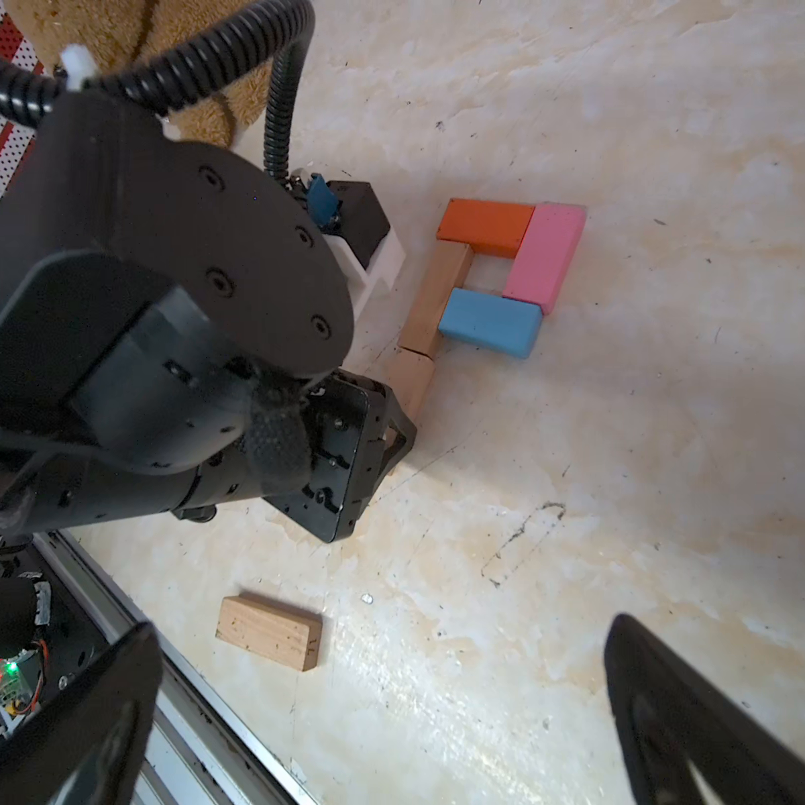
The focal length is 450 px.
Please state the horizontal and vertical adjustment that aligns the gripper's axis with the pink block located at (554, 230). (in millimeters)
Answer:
107mm to the right; 49mm up.
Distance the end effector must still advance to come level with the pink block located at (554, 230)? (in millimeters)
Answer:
224mm.
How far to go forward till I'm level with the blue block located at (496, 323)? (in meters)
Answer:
0.203m.
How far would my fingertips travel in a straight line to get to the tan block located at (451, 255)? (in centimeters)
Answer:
25.6cm.
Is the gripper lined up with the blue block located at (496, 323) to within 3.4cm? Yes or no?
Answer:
No.
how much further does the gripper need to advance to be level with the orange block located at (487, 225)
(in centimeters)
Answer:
24.9cm.
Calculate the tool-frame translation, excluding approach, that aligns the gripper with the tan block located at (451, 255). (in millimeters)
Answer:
51mm to the right; 30mm up.
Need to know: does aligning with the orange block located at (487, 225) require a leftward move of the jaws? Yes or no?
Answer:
No.
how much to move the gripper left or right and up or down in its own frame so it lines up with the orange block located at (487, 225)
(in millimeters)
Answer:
72mm to the right; 49mm up.
